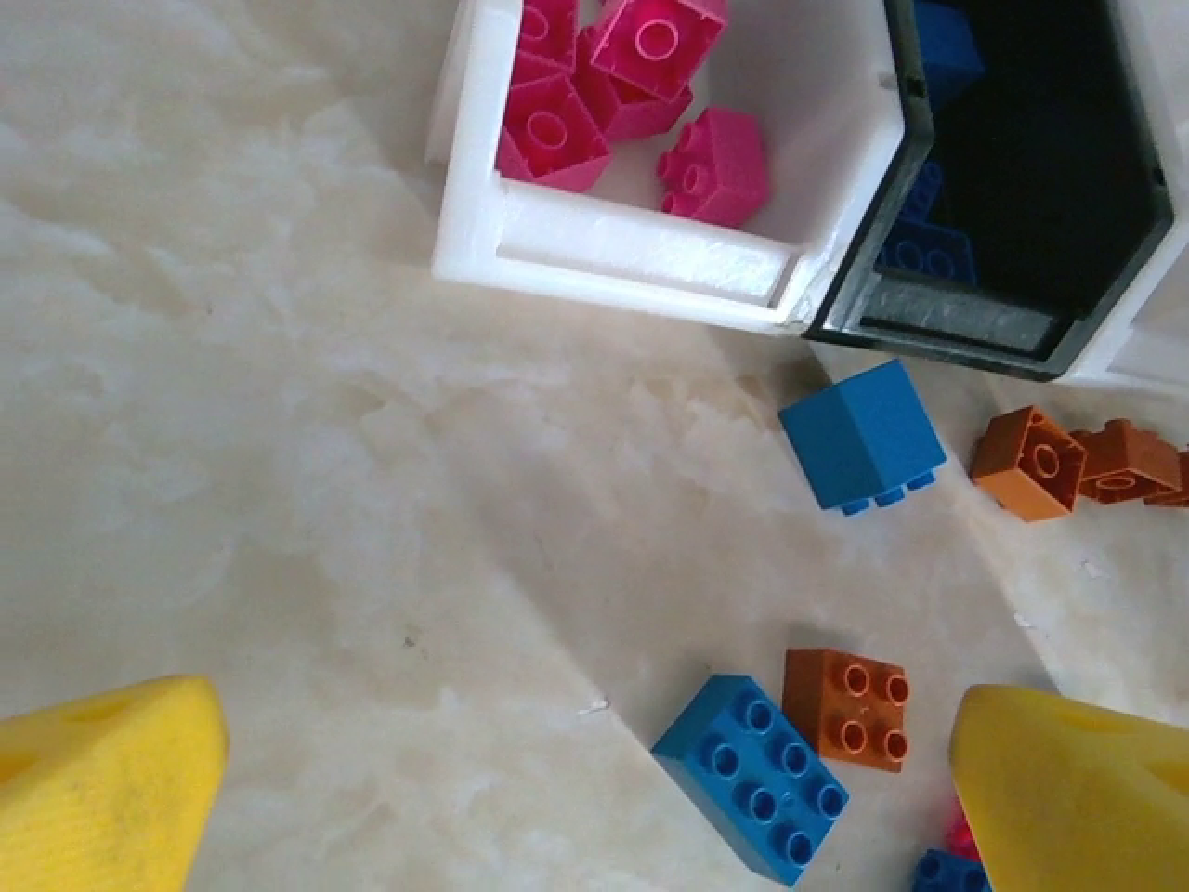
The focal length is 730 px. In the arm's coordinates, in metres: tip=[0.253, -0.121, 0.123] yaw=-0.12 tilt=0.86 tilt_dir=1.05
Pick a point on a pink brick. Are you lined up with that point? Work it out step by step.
Pink brick: pixel (651, 41)
Going straight down, the gripper lands at: (413, 704)
Error right in the picture ≈ 0.050 m
Error up in the picture ≈ 0.197 m
Picture right, in the arm's axes = (cos(yaw), sin(yaw)) = (cos(-0.12), sin(-0.12)) = (0.993, -0.120)
Picture up, in the arm's axes = (-sin(yaw), cos(yaw)) = (0.120, 0.993)
Move = error right × picture right + error up × picture up = 0.050 × (0.993, -0.120) + 0.197 × (0.120, 0.993) = (0.073, 0.190) m
New position = tip + move = (0.253, -0.121) + (0.073, 0.190) = (0.326, 0.069) m
Distance to move = √(0.073² + 0.190²) = 0.204 m
Lined up (within 0.02 m)? 0.204 ≥ 0.02, so no
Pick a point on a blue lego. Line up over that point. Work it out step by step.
Blue lego: pixel (736, 757)
Going straight down, the gripper lands at: (413, 704)
Error right in the picture ≈ 0.083 m
Error up in the picture ≈ -0.013 m
Picture right, in the arm's axes = (cos(yaw), sin(yaw)) = (cos(-0.12), sin(-0.12)) = (0.993, -0.120)
Picture up, in the arm's axes = (-sin(yaw), cos(yaw)) = (0.120, 0.993)
Move = error right × picture right + error up × picture up = 0.083 × (0.993, -0.120) + (-0.013) × (0.120, 0.993) = (0.081, -0.023) m
New position = tip + move = (0.253, -0.121) + (0.081, -0.023) = (0.334, -0.144) m
Distance to move = √(0.081² + (-0.023)²) = 0.084 m
Lined up before the move (within 0.02 m)? 0.084 ≥ 0.02, so no
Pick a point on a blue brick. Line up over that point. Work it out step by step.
Blue brick: pixel (942, 865)
Going straight down, the gripper lands at: (413, 704)
Error right in the picture ≈ 0.165 m
Error up in the picture ≈ -0.049 m
Picture right, in the arm's axes = (cos(yaw), sin(yaw)) = (cos(-0.12), sin(-0.12)) = (0.993, -0.120)
Picture up, in the arm's axes = (-sin(yaw), cos(yaw)) = (0.120, 0.993)
Move = error right × picture right + error up × picture up = 0.165 × (0.993, -0.120) + (-0.049) × (0.120, 0.993) = (0.158, -0.068) m
New position = tip + move = (0.253, -0.121) + (0.158, -0.068) = (0.411, -0.189) m
Distance to move = √(0.158² + (-0.068)²) = 0.172 m
Lined up before the move (within 0.02 m)? 0.172 ≥ 0.02, so no
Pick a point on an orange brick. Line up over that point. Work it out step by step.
Orange brick: pixel (844, 697)
Going straight down, the gripper lands at: (413, 704)
Error right in the picture ≈ 0.124 m
Error up in the picture ≈ 0.002 m
Picture right, in the arm's axes = (cos(yaw), sin(yaw)) = (cos(-0.12), sin(-0.12)) = (0.993, -0.120)
Picture up, in the arm's axes = (-sin(yaw), cos(yaw)) = (0.120, 0.993)
Move = error right × picture right + error up × picture up = 0.124 × (0.993, -0.120) + 0.002 × (0.120, 0.993) = (0.123, -0.013) m
New position = tip + move = (0.253, -0.121) + (0.123, -0.013) = (0.376, -0.134) m
Distance to move = √(0.123² + (-0.013)²) = 0.124 m
Lined up before the move (within 0.02 m)? 0.124 ≥ 0.02, so no
